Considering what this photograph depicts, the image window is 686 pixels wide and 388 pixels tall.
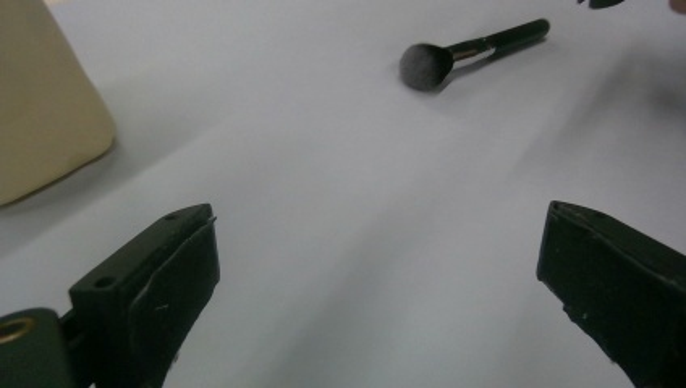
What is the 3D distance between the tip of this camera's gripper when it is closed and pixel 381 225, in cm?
8.0

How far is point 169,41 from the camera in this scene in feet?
0.94

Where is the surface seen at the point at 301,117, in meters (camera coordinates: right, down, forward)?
(-0.029, -0.052, 0.240)

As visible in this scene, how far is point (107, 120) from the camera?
197mm

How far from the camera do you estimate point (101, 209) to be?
0.615 feet

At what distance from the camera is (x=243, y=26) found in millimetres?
305

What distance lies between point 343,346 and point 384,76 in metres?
0.20

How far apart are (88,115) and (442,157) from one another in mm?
204

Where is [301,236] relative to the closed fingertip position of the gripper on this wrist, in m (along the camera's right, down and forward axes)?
(-0.032, 0.015, 0.071)

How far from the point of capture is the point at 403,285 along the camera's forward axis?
0.564 ft

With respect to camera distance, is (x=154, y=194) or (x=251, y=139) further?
(x=251, y=139)

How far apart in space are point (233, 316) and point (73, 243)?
93 mm

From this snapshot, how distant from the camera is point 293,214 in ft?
0.63

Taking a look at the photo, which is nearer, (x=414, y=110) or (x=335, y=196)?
(x=335, y=196)

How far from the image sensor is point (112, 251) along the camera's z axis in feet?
0.57

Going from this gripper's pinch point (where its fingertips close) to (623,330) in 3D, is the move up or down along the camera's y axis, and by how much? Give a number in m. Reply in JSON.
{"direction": "down", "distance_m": 0.019}

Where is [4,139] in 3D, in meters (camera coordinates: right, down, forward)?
(-0.156, -0.025, 0.160)

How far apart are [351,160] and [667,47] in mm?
336

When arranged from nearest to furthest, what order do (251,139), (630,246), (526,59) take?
(630,246) → (251,139) → (526,59)

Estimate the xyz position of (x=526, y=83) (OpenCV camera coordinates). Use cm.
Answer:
(14.7, -8.9, 28.0)

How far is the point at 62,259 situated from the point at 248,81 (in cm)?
16.1

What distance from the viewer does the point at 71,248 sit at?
0.17 meters

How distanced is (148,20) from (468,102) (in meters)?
0.28

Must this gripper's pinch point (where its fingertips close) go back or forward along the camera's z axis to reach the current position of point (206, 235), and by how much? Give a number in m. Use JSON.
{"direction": "back", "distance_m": 0.028}

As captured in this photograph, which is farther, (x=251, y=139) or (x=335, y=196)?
(x=251, y=139)

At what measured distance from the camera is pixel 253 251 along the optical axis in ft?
0.58

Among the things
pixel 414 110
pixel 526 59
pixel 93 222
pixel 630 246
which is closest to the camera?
pixel 630 246
